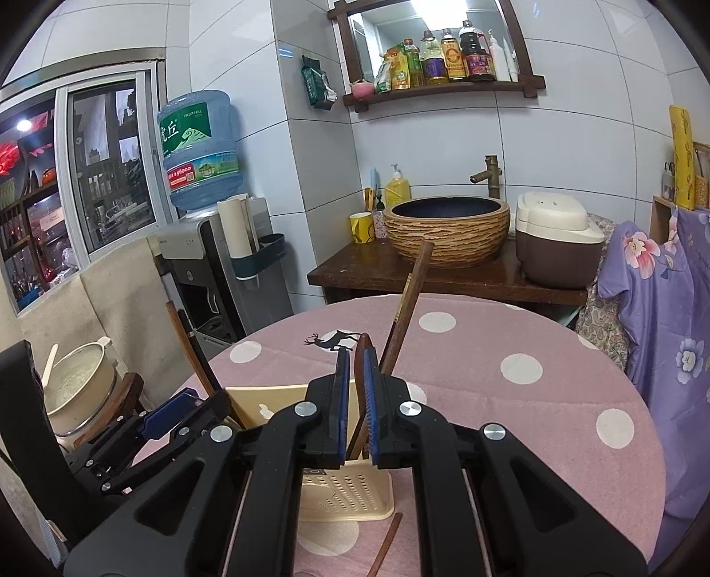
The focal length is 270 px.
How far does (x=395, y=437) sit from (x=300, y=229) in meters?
0.83

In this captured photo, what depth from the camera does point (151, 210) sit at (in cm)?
79.9

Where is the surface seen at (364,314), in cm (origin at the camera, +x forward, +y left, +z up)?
(56.7, -1.8, -5.8)

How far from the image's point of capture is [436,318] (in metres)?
0.51

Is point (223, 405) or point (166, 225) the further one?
point (166, 225)

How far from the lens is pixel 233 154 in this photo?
0.74 metres

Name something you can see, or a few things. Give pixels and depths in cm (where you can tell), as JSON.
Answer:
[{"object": "loose chopstick", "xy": [386, 543]}, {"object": "pink dotted tablecloth", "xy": [510, 400], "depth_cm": 30.2}, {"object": "dark wooden spoon", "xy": [361, 346]}, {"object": "woven-pattern basin", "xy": [446, 230], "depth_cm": 61.4}]

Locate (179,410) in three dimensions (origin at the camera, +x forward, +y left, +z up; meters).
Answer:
(0.153, 0.128, -0.090)

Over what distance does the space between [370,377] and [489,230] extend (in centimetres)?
63.0

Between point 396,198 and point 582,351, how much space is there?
0.82 meters

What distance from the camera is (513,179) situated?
2.707 ft

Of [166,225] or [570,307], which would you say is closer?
[570,307]

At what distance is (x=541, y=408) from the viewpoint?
10.74 inches

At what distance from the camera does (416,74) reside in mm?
729

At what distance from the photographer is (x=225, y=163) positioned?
712 mm

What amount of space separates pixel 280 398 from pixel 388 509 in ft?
0.54

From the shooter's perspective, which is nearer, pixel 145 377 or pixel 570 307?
pixel 570 307

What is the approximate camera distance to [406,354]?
0.43m
